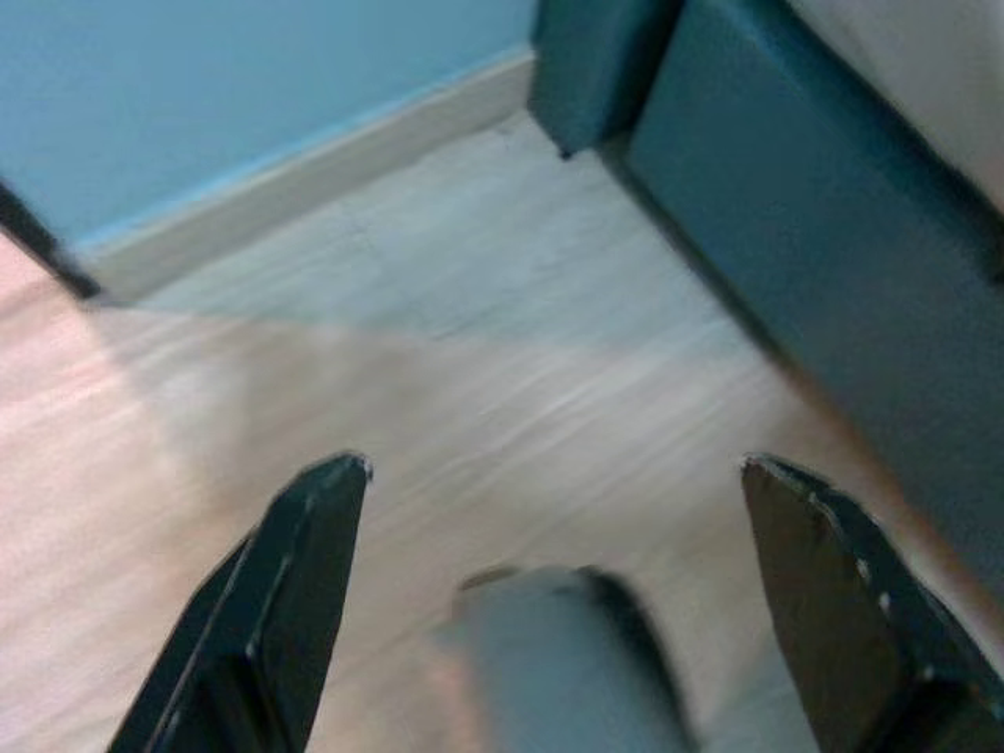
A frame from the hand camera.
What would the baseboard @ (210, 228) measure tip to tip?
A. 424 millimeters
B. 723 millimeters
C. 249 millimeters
A
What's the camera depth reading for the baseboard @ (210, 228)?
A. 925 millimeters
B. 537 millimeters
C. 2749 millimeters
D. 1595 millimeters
B
